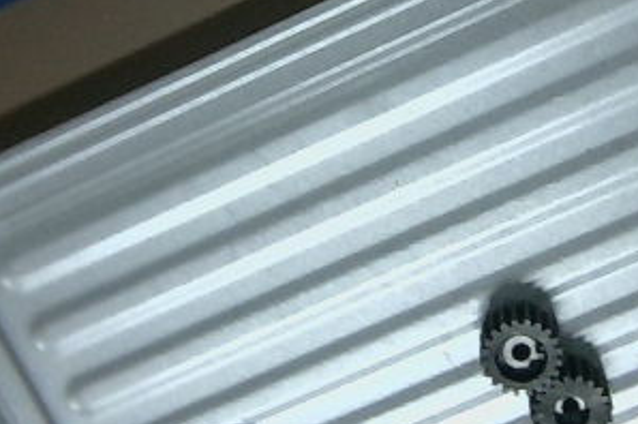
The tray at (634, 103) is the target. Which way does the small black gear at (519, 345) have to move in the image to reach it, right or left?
Right

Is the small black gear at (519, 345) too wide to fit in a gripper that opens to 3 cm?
No

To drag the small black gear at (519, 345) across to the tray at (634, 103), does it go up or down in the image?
Up

